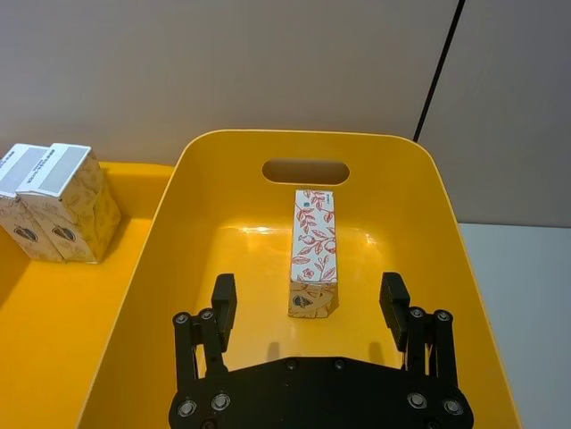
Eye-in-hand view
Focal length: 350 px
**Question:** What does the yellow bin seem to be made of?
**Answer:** Glossy plastic.

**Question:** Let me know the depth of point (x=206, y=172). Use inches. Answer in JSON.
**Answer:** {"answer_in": 12.5}

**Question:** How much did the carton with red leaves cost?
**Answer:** Can't tell from the photo.

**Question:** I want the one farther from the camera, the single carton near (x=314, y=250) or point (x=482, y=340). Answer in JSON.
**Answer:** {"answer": "single carton near (x=314, y=250)"}

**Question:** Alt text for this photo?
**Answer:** A black gripper reaches over a patterned carton in a yellow bin, with more cartons off to the left.

